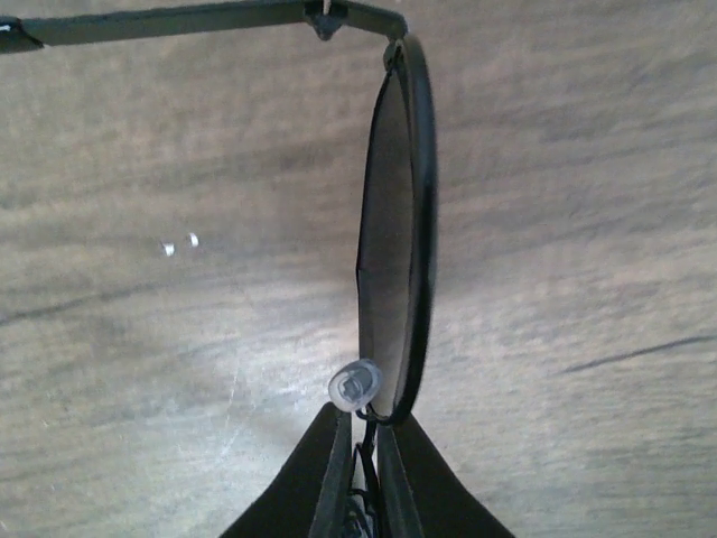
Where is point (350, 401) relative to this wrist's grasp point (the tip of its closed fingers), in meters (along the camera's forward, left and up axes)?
(-0.009, 0.003, 0.008)

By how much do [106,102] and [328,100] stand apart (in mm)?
58

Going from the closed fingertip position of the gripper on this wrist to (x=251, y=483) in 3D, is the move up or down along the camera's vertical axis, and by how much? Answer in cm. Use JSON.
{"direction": "down", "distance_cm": 3.6}

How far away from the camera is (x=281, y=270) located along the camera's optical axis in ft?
0.40

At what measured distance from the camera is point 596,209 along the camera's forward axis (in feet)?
0.38

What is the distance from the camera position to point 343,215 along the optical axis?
0.388 ft

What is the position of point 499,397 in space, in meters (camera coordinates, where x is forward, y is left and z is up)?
(0.130, -0.043, -0.038)

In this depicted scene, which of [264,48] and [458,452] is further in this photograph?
[458,452]

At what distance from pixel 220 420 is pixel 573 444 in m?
0.11

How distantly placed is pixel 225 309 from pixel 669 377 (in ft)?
0.43

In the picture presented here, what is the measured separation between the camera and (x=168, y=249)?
123mm

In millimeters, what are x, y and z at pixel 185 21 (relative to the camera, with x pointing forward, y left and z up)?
(107, 42, 61)

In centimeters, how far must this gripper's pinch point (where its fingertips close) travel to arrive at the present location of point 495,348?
5.1

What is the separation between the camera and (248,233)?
0.396ft

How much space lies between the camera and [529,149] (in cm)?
11.1

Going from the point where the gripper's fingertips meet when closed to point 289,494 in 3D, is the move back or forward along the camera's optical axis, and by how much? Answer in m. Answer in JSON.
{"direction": "back", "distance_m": 0.039}

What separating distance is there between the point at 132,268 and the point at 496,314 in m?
0.10

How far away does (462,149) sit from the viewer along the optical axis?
0.11 m

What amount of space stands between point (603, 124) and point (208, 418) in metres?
0.14

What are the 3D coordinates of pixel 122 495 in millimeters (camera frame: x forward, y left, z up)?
(147, 79, -77)

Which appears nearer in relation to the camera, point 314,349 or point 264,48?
point 264,48

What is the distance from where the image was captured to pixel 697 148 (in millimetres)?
109

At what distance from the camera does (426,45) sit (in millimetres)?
106

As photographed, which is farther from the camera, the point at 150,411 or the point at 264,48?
the point at 150,411

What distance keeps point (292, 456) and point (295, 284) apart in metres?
0.06
